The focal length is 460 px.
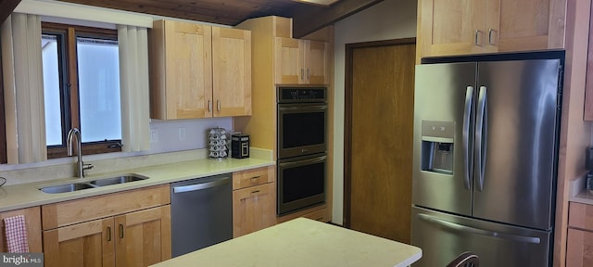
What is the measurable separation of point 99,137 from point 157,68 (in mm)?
677

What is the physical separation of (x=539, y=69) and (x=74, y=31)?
2984 millimetres

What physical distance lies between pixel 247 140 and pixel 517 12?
2372 millimetres

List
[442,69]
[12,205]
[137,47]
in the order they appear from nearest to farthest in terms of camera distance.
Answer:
[12,205]
[442,69]
[137,47]

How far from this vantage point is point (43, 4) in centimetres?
290

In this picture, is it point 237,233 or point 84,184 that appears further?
point 237,233

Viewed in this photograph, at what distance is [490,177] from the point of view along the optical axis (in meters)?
2.74

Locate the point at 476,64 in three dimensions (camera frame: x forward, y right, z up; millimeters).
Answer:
(2738, 1082, 414)

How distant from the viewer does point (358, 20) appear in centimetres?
437

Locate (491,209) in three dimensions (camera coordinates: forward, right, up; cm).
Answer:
(276, 118, -46)

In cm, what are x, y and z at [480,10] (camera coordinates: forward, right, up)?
(277, 112, 75)

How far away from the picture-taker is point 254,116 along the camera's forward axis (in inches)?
162

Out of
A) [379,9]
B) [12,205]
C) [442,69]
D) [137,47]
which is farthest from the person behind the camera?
[379,9]

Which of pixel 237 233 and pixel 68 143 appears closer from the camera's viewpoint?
pixel 68 143

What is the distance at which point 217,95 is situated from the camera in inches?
148

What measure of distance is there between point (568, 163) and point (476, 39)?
89 cm

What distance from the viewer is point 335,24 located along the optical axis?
4.54m

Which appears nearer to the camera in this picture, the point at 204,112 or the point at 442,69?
the point at 442,69

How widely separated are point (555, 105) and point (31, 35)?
315 centimetres

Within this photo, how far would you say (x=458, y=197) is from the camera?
9.45 ft

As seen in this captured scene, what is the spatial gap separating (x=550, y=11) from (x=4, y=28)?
3.19m

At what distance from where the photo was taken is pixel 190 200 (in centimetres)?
330

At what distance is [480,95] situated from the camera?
2.71 metres
